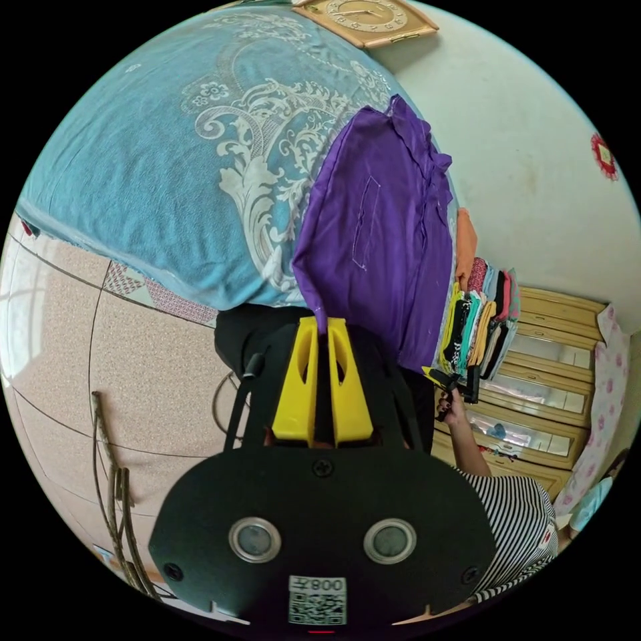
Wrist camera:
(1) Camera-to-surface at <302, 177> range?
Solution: Depth: 162mm.
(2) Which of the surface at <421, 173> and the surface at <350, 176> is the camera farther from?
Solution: The surface at <421, 173>, by depth.
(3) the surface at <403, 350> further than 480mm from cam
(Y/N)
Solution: N
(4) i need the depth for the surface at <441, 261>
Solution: About 488mm.
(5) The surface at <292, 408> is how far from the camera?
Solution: It's roughly 69mm from the lens.
